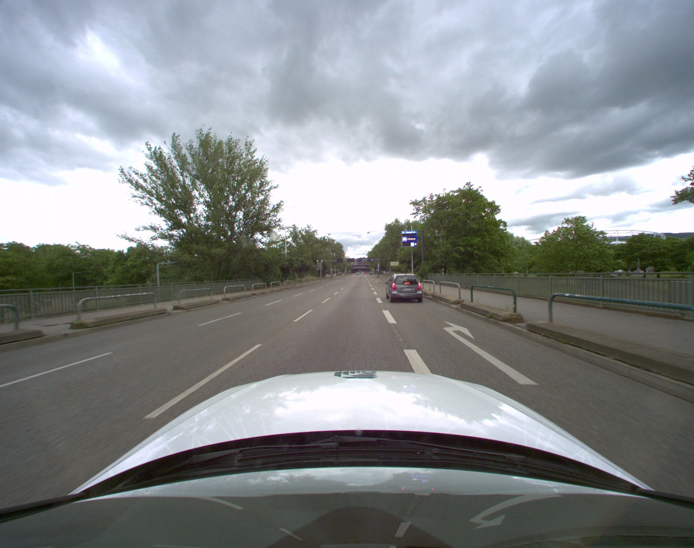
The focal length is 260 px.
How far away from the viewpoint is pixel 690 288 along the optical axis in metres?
6.73

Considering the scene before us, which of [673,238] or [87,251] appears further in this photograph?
[673,238]

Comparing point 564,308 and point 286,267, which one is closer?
point 564,308

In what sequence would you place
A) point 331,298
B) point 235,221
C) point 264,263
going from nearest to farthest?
1. point 331,298
2. point 235,221
3. point 264,263

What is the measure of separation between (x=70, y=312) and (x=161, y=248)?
1537 cm

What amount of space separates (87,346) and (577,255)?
6675 cm

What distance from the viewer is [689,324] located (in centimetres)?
623

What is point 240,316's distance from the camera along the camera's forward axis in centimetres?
1009

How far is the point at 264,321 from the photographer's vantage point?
29.0 ft

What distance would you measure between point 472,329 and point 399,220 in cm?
7199

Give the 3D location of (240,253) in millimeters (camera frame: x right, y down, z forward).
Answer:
(-12711, -2094, 29485)

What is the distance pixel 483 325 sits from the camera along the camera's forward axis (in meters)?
7.67

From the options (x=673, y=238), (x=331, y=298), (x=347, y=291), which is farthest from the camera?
(x=673, y=238)

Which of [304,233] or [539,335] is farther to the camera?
[304,233]

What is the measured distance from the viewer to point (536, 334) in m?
5.91

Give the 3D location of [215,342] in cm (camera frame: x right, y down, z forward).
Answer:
(-322, 164, 613)

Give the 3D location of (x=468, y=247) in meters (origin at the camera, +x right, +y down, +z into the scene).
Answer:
(13.95, -3.00, 31.00)

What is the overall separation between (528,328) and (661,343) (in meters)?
2.09

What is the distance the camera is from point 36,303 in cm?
1056

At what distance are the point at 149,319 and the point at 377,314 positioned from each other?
922 centimetres

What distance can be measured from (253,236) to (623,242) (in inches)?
3709

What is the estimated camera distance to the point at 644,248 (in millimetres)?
64149

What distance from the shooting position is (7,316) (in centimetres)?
973
